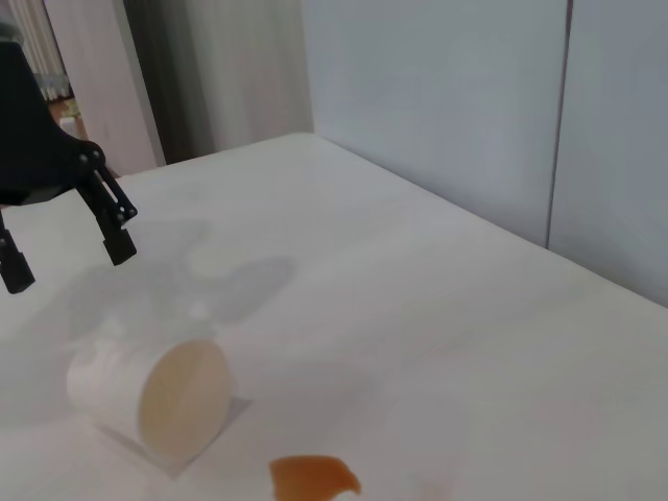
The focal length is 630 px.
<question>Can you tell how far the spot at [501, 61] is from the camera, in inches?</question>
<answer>22.3 in.</answer>
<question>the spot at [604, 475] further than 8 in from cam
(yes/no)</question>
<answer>Yes.</answer>
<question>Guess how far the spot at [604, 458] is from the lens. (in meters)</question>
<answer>0.372 m.</answer>
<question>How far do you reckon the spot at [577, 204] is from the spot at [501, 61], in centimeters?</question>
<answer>14.4 cm.</answer>
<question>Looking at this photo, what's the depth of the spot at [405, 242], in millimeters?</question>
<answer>613 mm.</answer>
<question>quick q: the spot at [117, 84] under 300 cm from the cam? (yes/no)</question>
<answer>Yes.</answer>
